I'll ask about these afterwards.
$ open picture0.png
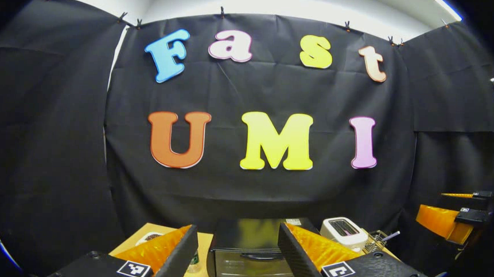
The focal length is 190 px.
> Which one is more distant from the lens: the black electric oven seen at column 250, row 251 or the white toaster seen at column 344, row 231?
white toaster
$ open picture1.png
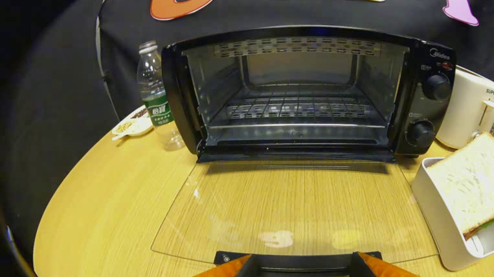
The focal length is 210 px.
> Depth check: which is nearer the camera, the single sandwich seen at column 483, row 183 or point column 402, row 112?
single sandwich seen at column 483, row 183
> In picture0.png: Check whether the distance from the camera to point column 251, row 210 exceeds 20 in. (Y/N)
Y
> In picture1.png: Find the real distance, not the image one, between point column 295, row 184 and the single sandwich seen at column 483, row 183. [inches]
8.8
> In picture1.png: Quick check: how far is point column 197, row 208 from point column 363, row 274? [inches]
7.7
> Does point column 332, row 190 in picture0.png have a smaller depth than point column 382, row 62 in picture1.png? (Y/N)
N
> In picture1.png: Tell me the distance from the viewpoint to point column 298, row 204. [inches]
8.1
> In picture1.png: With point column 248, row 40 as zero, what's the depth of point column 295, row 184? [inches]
1.6
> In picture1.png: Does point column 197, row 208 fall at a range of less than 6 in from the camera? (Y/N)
N
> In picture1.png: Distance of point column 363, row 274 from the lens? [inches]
3.4
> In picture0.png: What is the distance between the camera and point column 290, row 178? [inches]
31.7
